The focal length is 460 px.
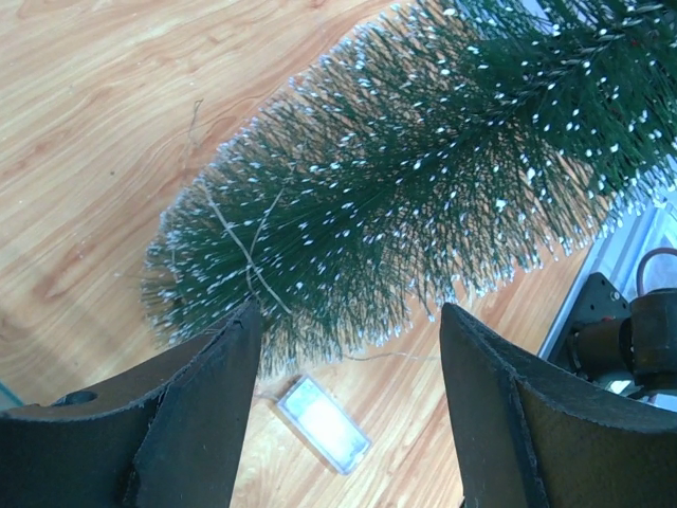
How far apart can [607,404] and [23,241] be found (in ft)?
1.177

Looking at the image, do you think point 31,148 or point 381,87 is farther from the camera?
point 31,148

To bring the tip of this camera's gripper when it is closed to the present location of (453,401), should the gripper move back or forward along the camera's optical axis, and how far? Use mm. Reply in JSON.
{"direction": "back", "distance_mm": 22}

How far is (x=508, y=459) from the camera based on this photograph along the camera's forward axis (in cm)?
8.4

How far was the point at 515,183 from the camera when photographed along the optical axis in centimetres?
14.1

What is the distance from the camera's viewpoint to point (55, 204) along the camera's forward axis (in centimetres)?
33.1

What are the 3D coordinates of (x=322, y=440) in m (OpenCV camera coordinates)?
(-0.012, 0.143, 0.347)

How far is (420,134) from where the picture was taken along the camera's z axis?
146mm

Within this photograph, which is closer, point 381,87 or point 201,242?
point 381,87

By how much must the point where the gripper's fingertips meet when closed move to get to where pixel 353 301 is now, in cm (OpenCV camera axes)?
(0.2, -0.1, 2.4)

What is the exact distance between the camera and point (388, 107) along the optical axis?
146 millimetres

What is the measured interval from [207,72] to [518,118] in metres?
0.343

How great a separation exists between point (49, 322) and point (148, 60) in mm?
225

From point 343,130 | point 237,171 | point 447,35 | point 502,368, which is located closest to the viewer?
point 502,368

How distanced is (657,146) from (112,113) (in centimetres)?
36.9

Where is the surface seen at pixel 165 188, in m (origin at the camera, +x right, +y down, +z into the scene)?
(-0.136, -0.051, 0.365)

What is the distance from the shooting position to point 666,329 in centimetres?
37.2

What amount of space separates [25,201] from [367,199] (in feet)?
0.927

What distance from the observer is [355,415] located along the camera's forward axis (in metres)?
0.377

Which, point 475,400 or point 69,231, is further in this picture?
point 69,231

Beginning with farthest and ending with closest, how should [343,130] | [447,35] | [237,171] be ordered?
[237,171] → [343,130] → [447,35]

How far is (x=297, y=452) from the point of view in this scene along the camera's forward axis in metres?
0.351

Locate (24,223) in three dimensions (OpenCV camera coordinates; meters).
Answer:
(-0.217, -0.021, 0.320)

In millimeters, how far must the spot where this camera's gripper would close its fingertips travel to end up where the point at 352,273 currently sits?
23

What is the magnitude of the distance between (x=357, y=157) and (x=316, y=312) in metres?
0.062

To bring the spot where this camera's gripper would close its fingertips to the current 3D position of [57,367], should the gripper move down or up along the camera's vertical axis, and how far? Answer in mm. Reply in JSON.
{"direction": "down", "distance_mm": 57}

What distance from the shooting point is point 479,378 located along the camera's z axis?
0.336 feet
